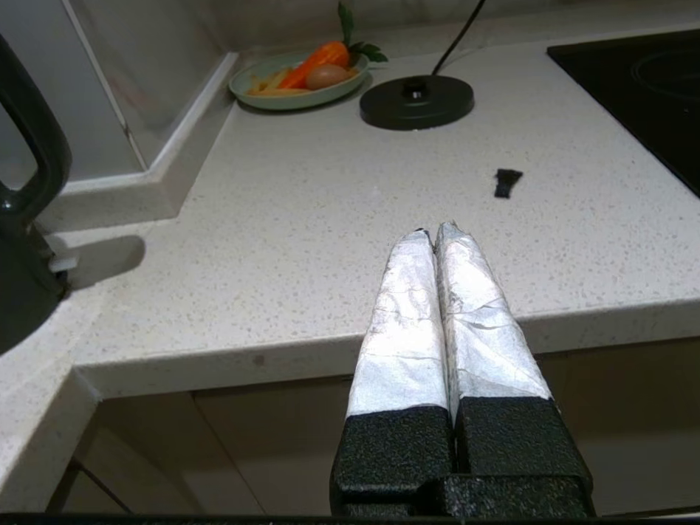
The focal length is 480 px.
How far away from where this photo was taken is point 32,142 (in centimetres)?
32.7

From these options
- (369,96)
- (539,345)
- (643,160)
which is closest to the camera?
(539,345)

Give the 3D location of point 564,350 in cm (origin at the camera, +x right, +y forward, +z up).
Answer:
(15.2, 32.5, -6.2)

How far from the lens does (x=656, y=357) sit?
0.361 m

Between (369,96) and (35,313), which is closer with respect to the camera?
(35,313)

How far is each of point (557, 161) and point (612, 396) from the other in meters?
0.224

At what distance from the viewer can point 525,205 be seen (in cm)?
40.4

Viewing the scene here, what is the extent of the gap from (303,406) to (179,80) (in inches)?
15.60

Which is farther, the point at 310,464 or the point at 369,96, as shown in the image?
the point at 369,96

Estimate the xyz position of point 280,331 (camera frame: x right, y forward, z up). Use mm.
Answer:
(-46, 334, -47)

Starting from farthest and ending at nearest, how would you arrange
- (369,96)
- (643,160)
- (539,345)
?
(369,96) → (643,160) → (539,345)

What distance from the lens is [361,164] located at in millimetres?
504

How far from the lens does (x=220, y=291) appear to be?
37.7cm

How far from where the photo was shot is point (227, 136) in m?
0.610

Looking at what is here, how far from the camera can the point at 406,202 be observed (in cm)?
43.4

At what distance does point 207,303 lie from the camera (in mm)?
369

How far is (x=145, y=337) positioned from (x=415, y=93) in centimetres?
41.7

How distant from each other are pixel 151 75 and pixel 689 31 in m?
0.731

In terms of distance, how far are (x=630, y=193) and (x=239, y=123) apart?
1.543 ft

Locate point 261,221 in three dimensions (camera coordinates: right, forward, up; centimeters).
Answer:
(-8.0, 44.8, 3.8)

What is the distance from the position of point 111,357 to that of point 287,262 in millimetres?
140

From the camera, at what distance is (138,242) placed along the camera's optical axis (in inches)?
17.73
